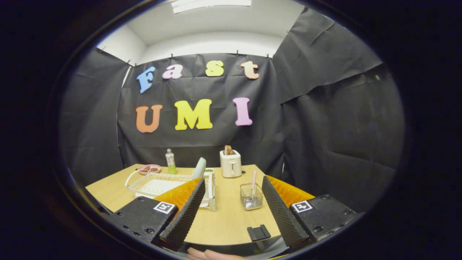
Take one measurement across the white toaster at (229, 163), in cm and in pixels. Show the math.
Real span: about 12.8 cm
Edge pixels: (220, 164), (241, 163)
Span in the image = sqrt((241 - 220)^2 + (164 - 163)^2) = 21 px
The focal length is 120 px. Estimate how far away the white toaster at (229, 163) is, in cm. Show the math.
Distance from the camera = focal length * real span / span in the image = 120 * 12.8 / 21 = 73.1 cm
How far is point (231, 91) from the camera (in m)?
1.074
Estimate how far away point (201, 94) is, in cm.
103.0
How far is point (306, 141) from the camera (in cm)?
74.0
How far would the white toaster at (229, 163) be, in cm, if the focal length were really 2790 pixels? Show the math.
Distance from the camera = focal length * real span / span in the image = 2790 * 12.8 / 21 = 1700.6 cm
